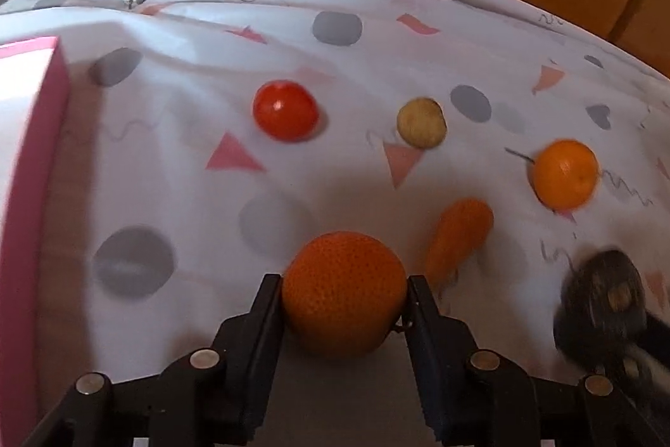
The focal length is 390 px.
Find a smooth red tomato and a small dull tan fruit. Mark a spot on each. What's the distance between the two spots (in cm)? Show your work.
Smooth red tomato: pixel (284, 110), depth ≈ 16.6 cm
Small dull tan fruit: pixel (420, 122), depth ≈ 19.0 cm
Gap across the image ≈ 6.4 cm
Depth gap = 19.0 − 16.6 = 2.4 cm
Distance = √(gap across the image² + depth gap²) = √(6.4² + 2.4²) = 6.8 cm
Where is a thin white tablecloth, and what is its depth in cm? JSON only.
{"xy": [194, 222], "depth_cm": 13.7}
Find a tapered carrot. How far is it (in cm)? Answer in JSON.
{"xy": [457, 238], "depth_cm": 15.2}
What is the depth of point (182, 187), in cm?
14.6
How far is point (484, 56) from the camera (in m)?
0.248
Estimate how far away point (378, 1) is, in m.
0.298
